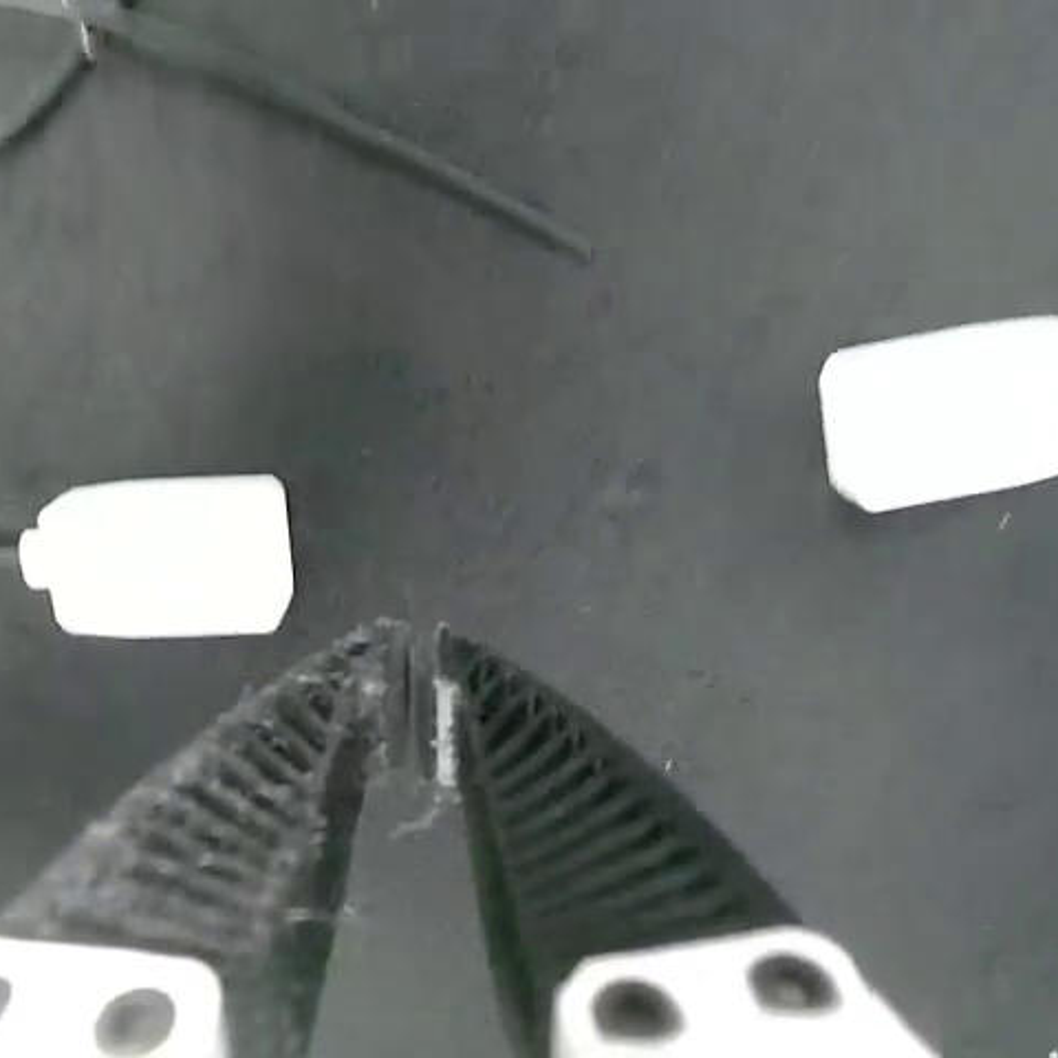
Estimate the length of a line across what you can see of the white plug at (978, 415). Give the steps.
Actual span ≈ 3.6 cm
Edge pixels: (962, 326), (992, 491)
Span in pixels = √((992 − 962)² + (491 − 326)²) = 168 px
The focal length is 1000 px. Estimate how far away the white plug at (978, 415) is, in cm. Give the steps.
Depth = focal length × actual span ÷ span in pixels = 1000 × 3.6 ÷ 168 = 21.4 cm
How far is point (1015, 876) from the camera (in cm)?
25.5
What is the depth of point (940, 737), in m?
0.24
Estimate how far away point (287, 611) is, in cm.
23.3
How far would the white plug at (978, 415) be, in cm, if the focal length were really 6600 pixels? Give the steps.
Depth = focal length × actual span ÷ span in pixels = 6600 × 3.6 ÷ 168 = 141.4 cm
